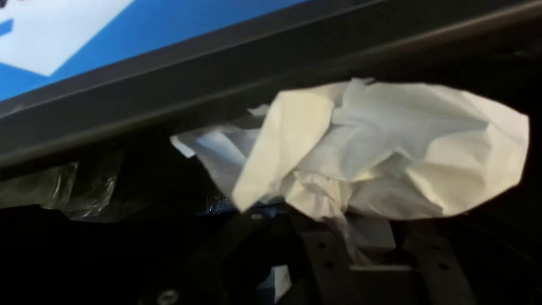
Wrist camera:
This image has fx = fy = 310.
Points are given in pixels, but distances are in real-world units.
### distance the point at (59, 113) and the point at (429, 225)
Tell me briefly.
Around 14.0 centimeters.

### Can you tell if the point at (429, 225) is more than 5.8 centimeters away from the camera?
yes

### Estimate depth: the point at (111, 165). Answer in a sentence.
The depth is 31.1 centimeters.

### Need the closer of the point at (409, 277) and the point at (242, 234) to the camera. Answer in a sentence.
That's the point at (409, 277).

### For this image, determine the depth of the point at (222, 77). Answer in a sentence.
That's 9.8 centimeters.

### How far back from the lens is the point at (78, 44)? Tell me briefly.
Close to 11.6 centimeters.

